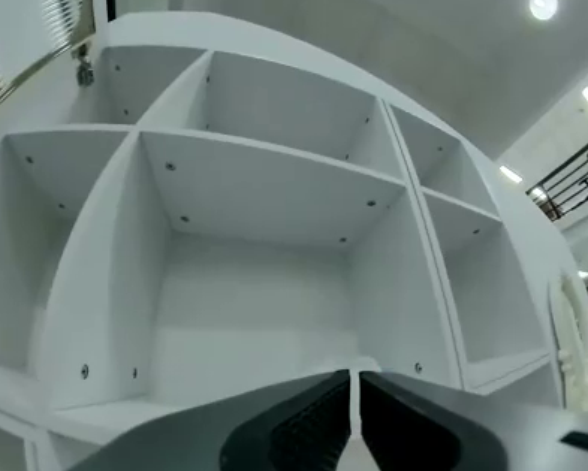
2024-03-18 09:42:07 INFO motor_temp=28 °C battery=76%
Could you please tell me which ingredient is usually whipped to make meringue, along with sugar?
Egg whites
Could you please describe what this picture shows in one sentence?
A wide-angle view from a gripper camera shows a white shelving unit with mostly empty compartments and visible screws, with the dark gripper fingers at the bottom and a ceiling with lights above.
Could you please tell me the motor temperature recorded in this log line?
28 °C
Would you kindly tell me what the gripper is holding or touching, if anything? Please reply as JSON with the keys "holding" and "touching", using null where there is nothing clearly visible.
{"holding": null, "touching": null}
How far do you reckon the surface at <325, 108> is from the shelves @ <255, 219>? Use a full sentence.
Measured point to point, the surface at <325, 108> and the shelves @ <255, 219> are 35.3 centimetres apart.
